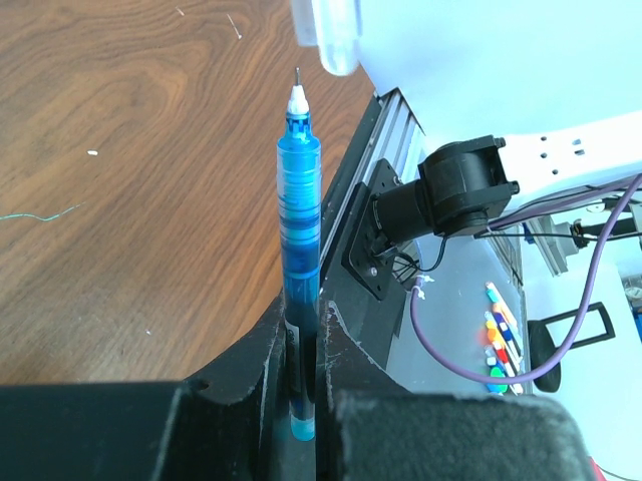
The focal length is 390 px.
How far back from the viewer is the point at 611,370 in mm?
1963

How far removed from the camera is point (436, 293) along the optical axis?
0.544 meters

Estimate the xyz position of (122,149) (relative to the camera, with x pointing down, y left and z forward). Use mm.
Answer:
(-59, 129, 245)

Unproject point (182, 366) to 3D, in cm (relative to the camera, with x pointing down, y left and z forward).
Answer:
(7.4, 8.8, 23.6)

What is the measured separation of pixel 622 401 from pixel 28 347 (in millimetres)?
2387

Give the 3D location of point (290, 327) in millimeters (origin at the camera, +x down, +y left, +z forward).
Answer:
(23, 10, 110)

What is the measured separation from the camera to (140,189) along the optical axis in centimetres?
24.7

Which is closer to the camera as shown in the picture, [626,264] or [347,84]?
[347,84]

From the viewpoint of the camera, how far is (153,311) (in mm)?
232

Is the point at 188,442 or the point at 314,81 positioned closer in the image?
the point at 188,442

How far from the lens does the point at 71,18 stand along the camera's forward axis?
9.56 inches

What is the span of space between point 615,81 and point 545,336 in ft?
4.962

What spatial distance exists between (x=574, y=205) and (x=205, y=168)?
632 millimetres

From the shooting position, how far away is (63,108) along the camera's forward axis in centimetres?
22.3

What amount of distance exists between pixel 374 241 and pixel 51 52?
318 millimetres

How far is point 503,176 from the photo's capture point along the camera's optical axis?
1.191ft

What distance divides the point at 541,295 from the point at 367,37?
2.307 meters

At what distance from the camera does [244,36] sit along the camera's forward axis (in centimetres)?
37.7

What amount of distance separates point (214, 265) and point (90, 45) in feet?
0.530

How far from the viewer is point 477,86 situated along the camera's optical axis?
0.614 meters

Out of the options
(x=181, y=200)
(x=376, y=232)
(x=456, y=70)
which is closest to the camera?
(x=181, y=200)

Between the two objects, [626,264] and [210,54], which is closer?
[210,54]

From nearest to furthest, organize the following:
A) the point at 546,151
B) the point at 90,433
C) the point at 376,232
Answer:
1. the point at 90,433
2. the point at 546,151
3. the point at 376,232
